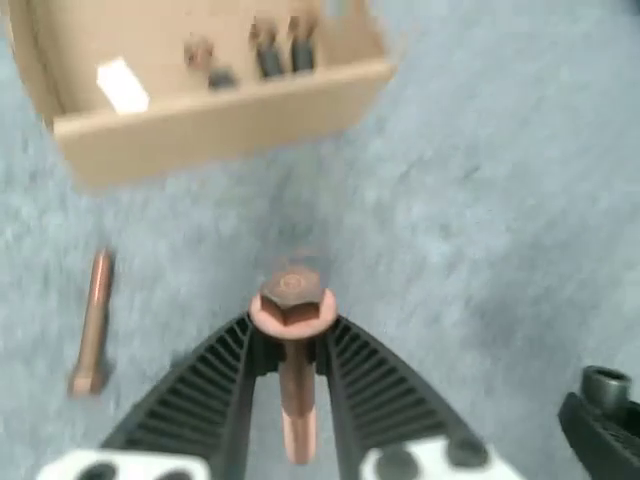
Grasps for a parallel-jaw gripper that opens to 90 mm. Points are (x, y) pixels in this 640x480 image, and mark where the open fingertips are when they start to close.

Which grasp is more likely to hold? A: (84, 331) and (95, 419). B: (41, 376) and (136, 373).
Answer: B

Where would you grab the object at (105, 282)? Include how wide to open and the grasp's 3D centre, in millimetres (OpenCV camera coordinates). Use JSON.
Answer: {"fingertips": [[64, 318], [128, 320]], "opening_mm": 32, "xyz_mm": [-121, 43, 246]}

